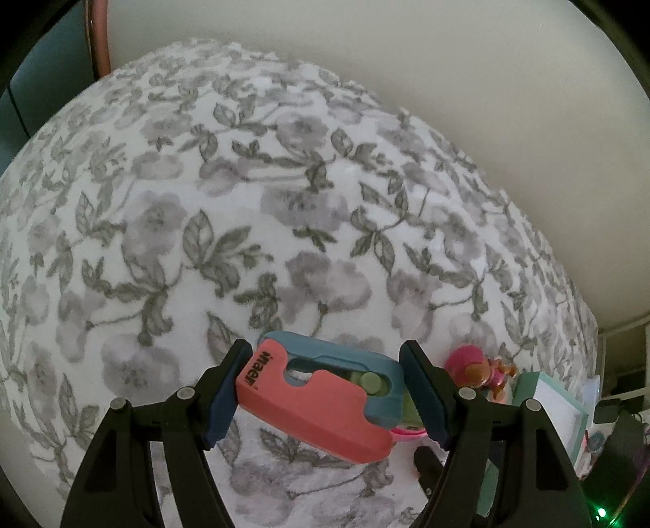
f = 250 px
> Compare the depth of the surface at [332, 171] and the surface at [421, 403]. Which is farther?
surface at [332, 171]
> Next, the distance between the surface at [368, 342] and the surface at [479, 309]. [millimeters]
136
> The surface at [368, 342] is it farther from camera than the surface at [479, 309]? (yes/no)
No
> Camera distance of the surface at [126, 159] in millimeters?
185
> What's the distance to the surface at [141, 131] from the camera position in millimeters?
201
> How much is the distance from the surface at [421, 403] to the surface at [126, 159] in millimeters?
327
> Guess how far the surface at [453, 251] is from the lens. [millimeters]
236
